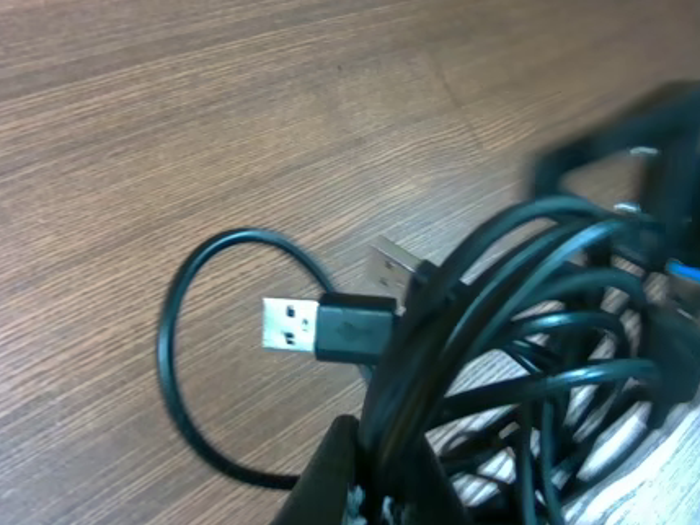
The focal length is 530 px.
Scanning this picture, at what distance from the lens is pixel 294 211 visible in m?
0.339

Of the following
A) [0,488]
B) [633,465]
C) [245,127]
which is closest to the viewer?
[0,488]

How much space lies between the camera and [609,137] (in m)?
0.156

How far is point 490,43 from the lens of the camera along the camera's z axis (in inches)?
17.51

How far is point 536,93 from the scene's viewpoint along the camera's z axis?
448 mm

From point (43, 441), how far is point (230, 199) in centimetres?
15.9

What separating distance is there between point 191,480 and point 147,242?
0.426ft

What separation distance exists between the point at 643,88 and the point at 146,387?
51.4 cm

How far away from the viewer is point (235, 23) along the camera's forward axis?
362 mm

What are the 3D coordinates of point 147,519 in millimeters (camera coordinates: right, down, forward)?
(-99, 126, 266)

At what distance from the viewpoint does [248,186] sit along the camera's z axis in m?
0.332

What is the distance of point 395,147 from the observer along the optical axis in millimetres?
379

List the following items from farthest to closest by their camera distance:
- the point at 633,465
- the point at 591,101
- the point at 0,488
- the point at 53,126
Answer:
1. the point at 591,101
2. the point at 633,465
3. the point at 53,126
4. the point at 0,488

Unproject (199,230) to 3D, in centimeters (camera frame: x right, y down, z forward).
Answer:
(-8.7, -1.9, 31.4)

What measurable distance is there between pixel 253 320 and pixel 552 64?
0.355 metres

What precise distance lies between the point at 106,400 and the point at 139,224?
9.6 cm

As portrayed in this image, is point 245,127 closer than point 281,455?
No

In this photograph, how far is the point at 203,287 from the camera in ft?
1.004

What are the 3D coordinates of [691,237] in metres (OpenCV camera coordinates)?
(0.119, -0.009, 0.177)

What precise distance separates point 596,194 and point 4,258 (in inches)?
16.63

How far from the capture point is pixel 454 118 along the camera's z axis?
1.333 ft

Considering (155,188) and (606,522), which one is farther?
(606,522)
